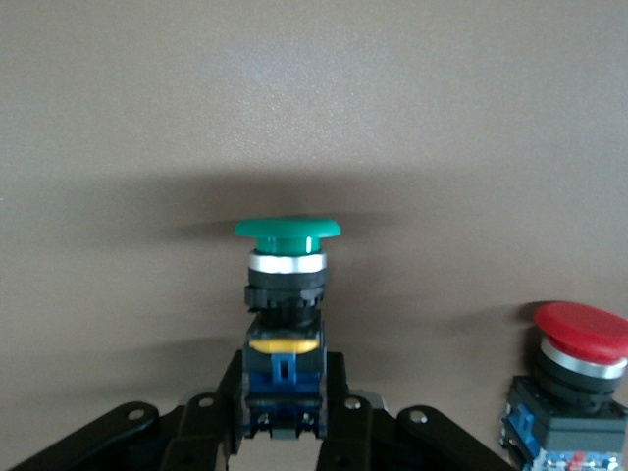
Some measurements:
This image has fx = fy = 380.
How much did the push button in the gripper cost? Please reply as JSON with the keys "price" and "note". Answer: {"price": null, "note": "The price can't be told from the photo."}
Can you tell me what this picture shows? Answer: A black gripper is around a green-capped push button, with a red-capped push button off to the right, against a plain greyish-beige surface.
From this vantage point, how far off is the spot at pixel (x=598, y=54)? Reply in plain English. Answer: Roughly 6 inches from the viewpoint.
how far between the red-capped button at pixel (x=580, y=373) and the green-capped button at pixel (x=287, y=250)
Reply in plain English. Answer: I get 5 inches.
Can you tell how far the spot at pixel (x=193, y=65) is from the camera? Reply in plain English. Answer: Somewhere near 6 inches.
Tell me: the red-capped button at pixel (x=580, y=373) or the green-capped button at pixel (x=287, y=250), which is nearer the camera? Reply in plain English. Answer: I'd say the green-capped button.
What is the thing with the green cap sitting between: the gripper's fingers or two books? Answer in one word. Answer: Fingers
